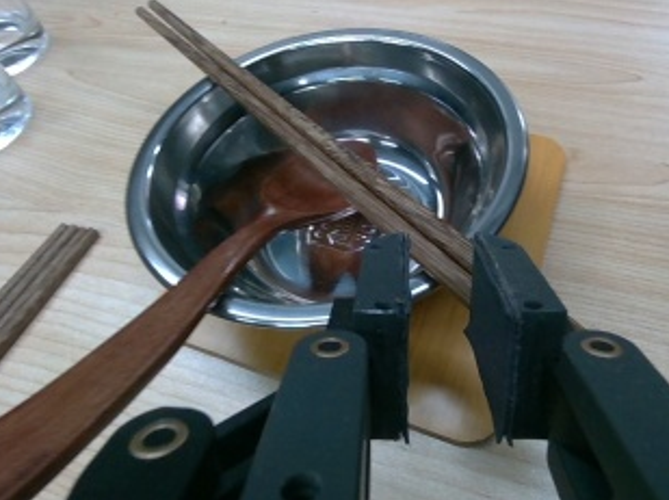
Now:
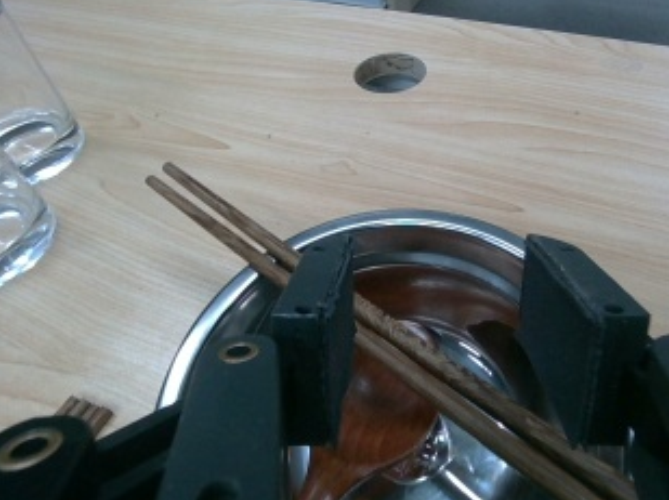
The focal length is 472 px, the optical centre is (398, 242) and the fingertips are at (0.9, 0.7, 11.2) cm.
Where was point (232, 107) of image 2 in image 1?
[187, 1]
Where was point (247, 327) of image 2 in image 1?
[201, 140]
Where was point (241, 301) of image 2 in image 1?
[196, 109]
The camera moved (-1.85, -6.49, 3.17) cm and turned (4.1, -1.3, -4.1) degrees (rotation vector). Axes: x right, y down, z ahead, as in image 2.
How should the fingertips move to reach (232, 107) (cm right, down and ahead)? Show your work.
Same point in image 1: (187, 1)
Lens distortion: small
Corrected for the turn = (187, 1) rotated by (-4.1, 1.3, 4.1) degrees = (222, 31)
Disparity in y = 31 - 107 = -76 px
Pixels from centre = 31 - 242 = -211 px
Depth = (focal length * move down - pixels from centre * move ahead) / disparity = (472 * (-6.49) - (-211) * 3.17) / (-76) = (-3063.28 - (-668.87)) / (-76) = -2394.41 / (-76) = 31.5 cm
Right of the camera = (x - centre x) * depth / focal length = (232 - 398) * 31.5 / 472 = -11.1 cm
Down from the camera = (y - centre y) * depth / focal length = (107 - 242) * 31.5 / 472 = -9.0 cm
From the fingertips = (right, down, depth) - fingertips = (-11.1, -9.0, 31.5) - (0.9, 0.7, 11.2) = (-12.0, -9.7, 20.3) cm
Between the fingers? no
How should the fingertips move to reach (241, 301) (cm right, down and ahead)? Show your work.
Same point in image 1: (196, 109)
Lens distortion: small
Corrected for the turn = (196, 109) rotated by (-4.1, 1.3, 4.1) degrees = (221, 133)
Disparity in y = 133 - 301 = -168 px
Pixels from centre = 133 - 242 = -109 px
Depth = (focal length * move down - pixels from centre * move ahead) / disparity = (472 * (-6.49) - (-109) * 3.17) / (-168) = (-3063.28 - (-345.53)) / (-168) = -2717.75 / (-168) = 16.2 cm
Right of the camera = (x - centre x) * depth / focal length = (241 - 398) * 16.2 / 472 = -5.4 cm
Down from the camera = (y - centre y) * depth / focal length = (301 - 242) * 16.2 / 472 = 2.0 cm
From the fingertips = (right, down, depth) - fingertips = (-5.4, 2.0, 16.2) - (0.9, 0.7, 11.2) = (-6.3, 1.3, 5.0) cm
Between the fingers? no
